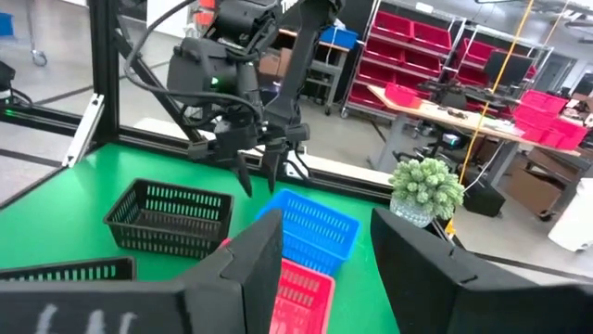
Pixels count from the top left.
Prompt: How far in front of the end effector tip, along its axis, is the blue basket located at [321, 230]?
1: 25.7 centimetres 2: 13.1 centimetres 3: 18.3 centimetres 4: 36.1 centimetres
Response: 4

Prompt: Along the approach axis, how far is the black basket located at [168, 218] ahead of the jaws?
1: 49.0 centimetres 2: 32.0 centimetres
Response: 2

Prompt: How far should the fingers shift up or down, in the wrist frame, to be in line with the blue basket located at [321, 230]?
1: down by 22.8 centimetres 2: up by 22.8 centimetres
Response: 1

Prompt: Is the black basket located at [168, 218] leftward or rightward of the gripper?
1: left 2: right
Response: 1

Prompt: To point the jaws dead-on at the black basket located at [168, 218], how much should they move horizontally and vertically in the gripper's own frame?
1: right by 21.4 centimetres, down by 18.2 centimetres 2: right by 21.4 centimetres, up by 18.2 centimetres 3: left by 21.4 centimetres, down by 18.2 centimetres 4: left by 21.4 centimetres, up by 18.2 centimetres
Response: 3

